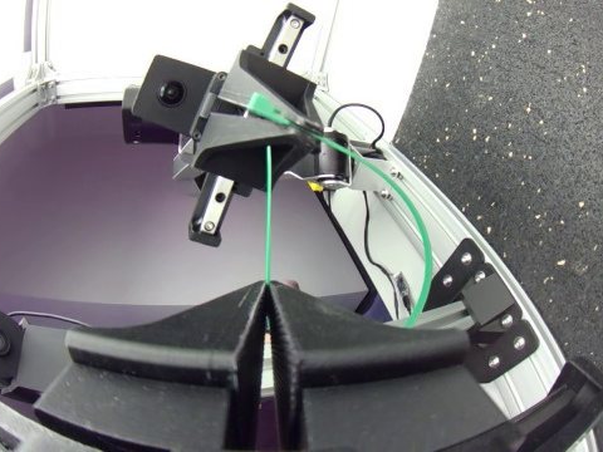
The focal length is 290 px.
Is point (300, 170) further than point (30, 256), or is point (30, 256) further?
point (30, 256)

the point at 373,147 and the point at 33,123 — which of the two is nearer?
the point at 373,147

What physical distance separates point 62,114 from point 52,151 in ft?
2.206

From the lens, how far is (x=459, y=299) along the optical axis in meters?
0.262

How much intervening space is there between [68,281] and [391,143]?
152.2cm

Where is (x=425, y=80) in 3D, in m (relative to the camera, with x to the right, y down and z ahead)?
(0.194, -0.215, 0.365)

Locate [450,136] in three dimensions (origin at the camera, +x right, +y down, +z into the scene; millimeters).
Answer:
(206, -118, 338)

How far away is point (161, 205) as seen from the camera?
170.8 centimetres

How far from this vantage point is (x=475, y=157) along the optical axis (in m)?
0.303

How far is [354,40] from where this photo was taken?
53.9cm

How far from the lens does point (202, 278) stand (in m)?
1.408

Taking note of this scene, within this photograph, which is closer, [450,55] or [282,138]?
[282,138]

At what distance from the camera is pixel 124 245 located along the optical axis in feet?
4.516

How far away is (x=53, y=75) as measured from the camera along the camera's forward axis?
42.9 cm

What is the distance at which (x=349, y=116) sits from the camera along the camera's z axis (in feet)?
1.798

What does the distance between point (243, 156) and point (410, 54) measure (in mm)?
414

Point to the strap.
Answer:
(269,201)

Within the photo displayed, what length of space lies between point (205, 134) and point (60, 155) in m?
2.596
